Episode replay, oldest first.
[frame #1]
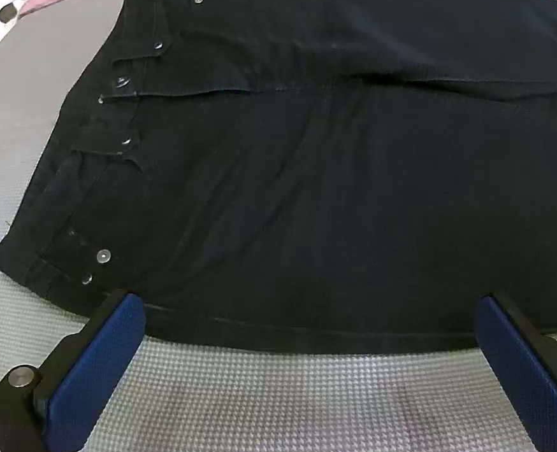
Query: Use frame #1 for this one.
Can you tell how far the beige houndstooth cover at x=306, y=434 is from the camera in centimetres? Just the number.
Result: 18
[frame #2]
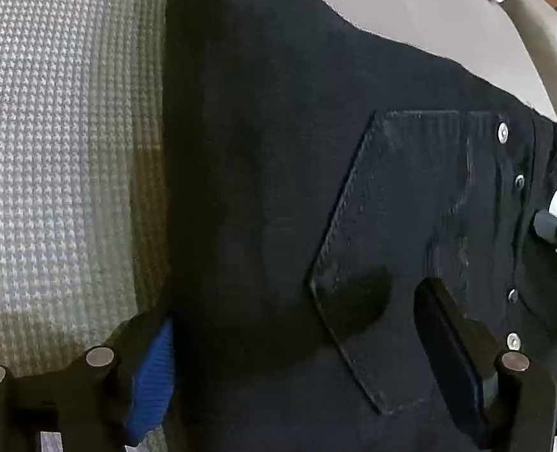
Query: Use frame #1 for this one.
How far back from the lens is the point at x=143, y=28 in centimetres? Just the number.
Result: 34
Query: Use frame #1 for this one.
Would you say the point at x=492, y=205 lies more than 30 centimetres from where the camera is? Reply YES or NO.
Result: NO
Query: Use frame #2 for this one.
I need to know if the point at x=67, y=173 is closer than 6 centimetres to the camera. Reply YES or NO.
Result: NO
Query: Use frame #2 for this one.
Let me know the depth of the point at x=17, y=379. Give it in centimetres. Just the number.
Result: 7
